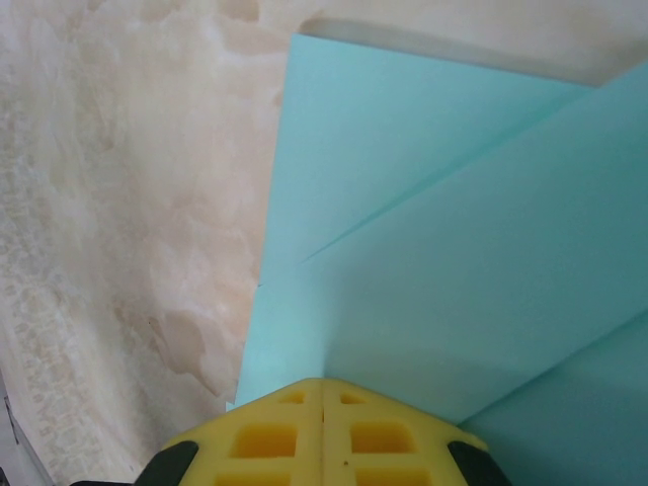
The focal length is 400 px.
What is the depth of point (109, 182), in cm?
14.8
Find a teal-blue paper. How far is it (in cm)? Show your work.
Position in the image: (377, 120)
Opposite edges: (340, 43), (422, 179)
Apparent size = √((422 - 340)² + (179 - 43)²) = 159 px
Actual size ≈ 2.9 cm
Depth = focal length · actual size / apparent size = 400 · 2.9 / 159 = 7.3 cm
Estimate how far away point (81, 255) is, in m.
0.189
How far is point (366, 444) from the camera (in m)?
0.072
